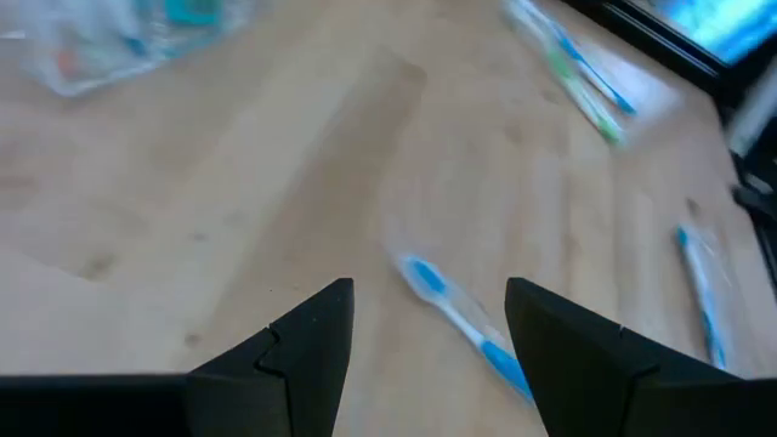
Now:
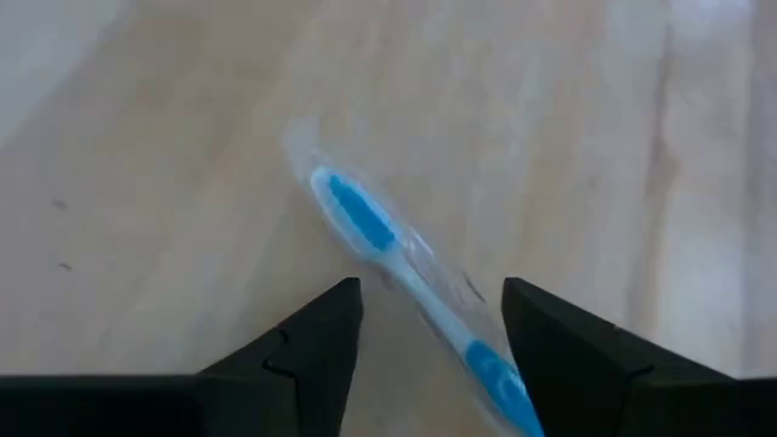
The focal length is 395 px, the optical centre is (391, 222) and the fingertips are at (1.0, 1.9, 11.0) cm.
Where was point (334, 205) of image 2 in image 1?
[414, 273]
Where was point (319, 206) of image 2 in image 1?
[405, 277]
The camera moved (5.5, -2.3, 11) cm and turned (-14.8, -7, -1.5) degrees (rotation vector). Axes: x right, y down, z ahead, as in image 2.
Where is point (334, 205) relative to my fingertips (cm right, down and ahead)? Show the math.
Match in image 1: (414, 273)
Lens distortion: small
With the camera's turn undone = (414, 273) rotated by (14.8, 7, 1.5) degrees = (463, 172)
Shift in x = 463 - 334 = 129 px
Pixels from centre = 463 - 391 = 72 px
Depth = (focal length * move right - pixels from centre * move ahead) / shift = (395 * 5.5 - 72 * 11) / 129 = (2172.5 - 792) / 129 = 1380.5 / 129 = 10.7 cm
Right of the camera = (x - centre x) * depth / focal length = (334 - 391) * 10.7 / 395 = -1.5 cm
Down from the camera = (y - centre y) * depth / focal length = (205 - 222) * 10.7 / 395 = -0.5 cm
From the fingertips = (right, down, depth) - fingertips = (-1.5, -0.5, 10.7) - (1.0, 1.9, 11.0) = (-2.5, -2.4, -0.3) cm
Between the fingers? no
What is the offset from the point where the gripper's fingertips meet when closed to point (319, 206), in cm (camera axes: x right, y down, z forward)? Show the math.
Match in image 1: (405, 277)
Lens distortion: small
With the camera's turn undone = (405, 277) rotated by (14.8, 7, 1.5) degrees = (454, 175)
Shift in x = 454 - 319 = 135 px
Pixels from centre = 454 - 391 = 63 px
Depth = (focal length * move right - pixels from centre * move ahead) / shift = (395 * 5.5 - 63 * 11) / 135 = (2172.5 - 693) / 135 = 1479.5 / 135 = 11.0 cm
Right of the camera = (x - centre x) * depth / focal length = (319 - 391) * 11.0 / 395 = -2.0 cm
Down from the camera = (y - centre y) * depth / focal length = (206 - 222) * 11.0 / 395 = -0.4 cm
From the fingertips = (right, down, depth) - fingertips = (-2.0, -0.4, 11.0) - (1.0, 1.9, 11.0) = (-3.0, -2.3, 0.0) cm
Between the fingers? no
